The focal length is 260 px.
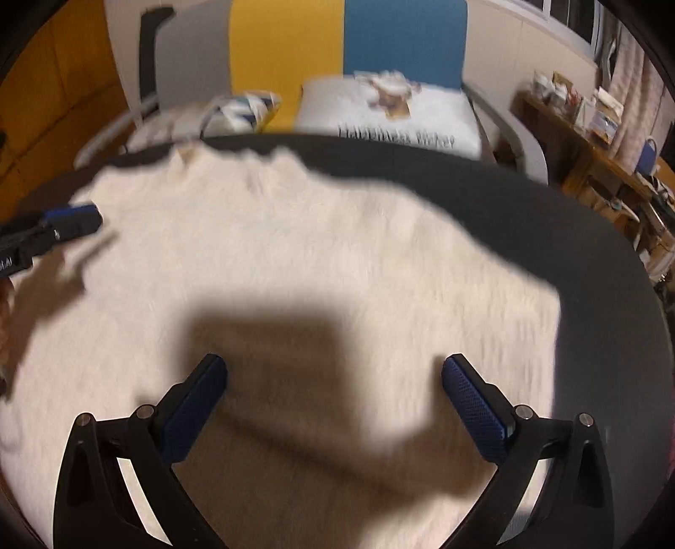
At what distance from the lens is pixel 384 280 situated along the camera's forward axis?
0.14m

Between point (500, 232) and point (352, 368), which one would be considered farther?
point (500, 232)

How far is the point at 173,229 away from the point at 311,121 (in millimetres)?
515

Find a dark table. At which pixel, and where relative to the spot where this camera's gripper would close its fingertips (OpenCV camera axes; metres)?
[527, 203], offset (0.208, -0.120, 0.081)

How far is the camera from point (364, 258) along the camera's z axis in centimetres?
14.8

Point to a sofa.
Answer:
[338,47]

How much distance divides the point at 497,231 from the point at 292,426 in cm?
20.6

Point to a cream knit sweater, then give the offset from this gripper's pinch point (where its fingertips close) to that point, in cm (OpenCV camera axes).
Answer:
(317, 254), offset (-1.0, -5.3, 2.0)

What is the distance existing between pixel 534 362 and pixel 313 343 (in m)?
0.12

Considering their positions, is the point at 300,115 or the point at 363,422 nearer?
the point at 363,422

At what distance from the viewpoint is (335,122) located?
1.706 feet

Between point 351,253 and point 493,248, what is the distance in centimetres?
11.7

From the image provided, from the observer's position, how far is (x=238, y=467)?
8.5 centimetres

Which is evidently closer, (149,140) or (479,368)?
(479,368)

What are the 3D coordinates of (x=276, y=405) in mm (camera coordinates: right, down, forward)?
(-24, 54, 103)

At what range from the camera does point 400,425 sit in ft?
0.32

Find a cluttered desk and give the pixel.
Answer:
[599,156]

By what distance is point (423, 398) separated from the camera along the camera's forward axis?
0.10m

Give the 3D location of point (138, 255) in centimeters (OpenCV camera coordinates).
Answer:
(-14.0, -1.9, 14.8)

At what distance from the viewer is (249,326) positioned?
0.407ft

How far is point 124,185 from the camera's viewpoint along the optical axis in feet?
0.66
